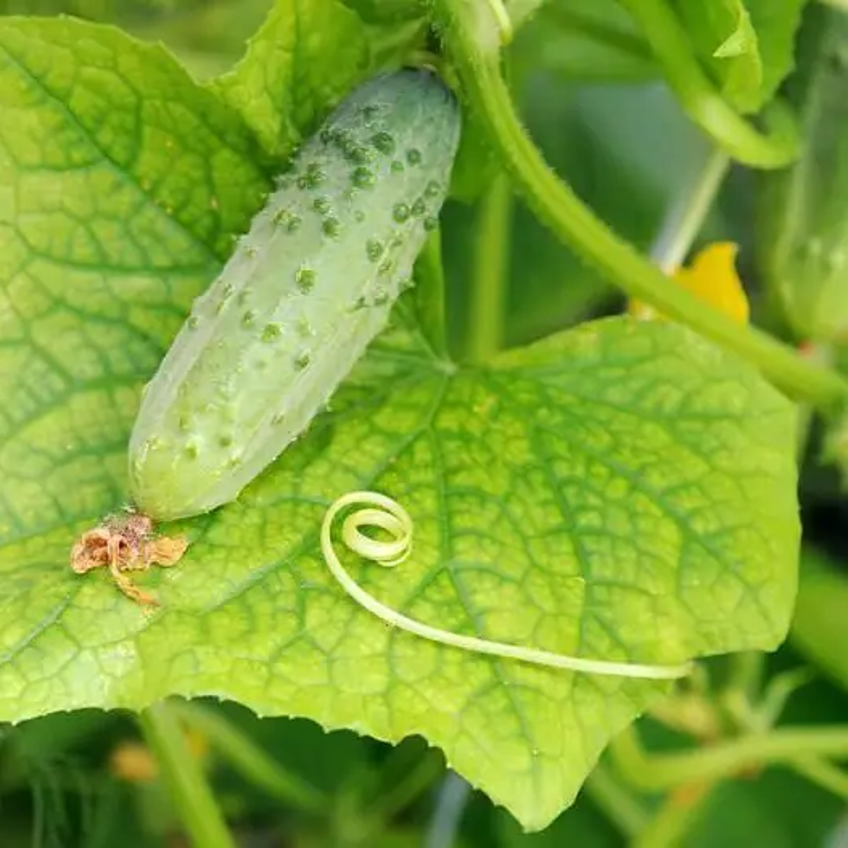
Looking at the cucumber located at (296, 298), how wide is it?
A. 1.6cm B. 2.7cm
B
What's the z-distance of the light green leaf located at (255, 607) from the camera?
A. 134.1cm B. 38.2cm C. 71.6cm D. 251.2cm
B
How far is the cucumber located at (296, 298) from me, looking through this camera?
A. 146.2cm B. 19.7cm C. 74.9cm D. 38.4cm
D
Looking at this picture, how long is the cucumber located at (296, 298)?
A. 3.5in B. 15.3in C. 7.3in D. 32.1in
A
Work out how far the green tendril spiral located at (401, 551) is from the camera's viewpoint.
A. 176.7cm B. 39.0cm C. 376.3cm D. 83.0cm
B
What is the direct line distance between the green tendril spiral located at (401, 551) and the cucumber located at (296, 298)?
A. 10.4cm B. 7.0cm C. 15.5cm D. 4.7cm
D
